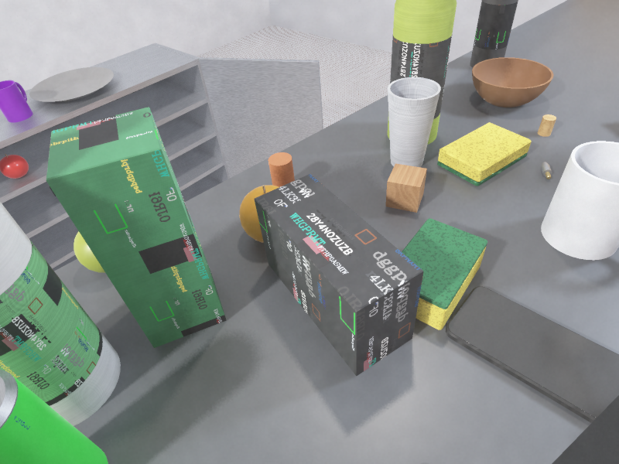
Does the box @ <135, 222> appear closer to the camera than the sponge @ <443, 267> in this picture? Yes
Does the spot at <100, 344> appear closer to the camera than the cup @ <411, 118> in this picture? Yes
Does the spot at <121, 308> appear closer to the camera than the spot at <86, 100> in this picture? Yes
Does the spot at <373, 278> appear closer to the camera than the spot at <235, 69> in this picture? Yes
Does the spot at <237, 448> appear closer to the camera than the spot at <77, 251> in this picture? Yes
